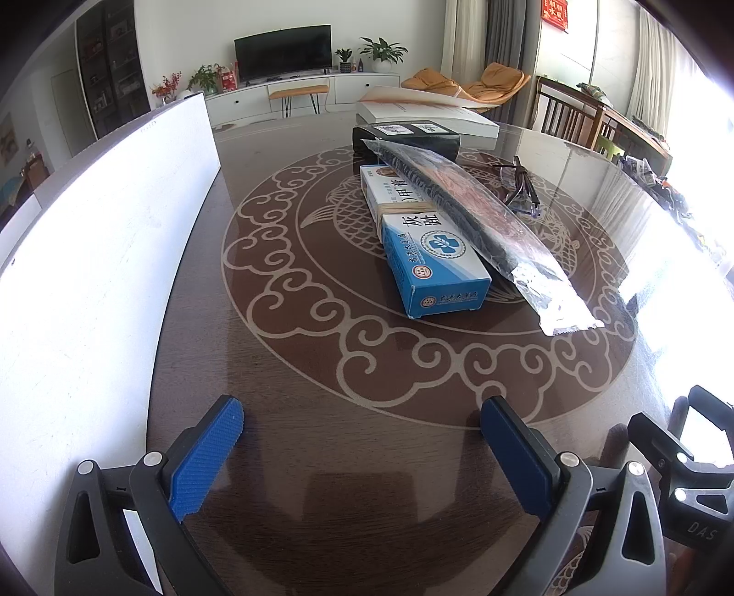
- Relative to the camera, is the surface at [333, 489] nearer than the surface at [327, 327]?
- Yes.
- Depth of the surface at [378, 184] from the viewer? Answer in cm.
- Roughly 17.8 centimetres.
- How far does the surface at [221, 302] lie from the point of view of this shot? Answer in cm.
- Roughly 15.0 centimetres.
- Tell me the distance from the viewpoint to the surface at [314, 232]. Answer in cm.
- Roughly 18.5 centimetres.
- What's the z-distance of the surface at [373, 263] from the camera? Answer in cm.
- Roughly 16.6 centimetres.
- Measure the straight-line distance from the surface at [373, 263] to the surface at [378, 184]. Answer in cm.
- Roughly 6.1 centimetres.
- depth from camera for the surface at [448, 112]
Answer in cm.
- Roughly 34.5 centimetres.
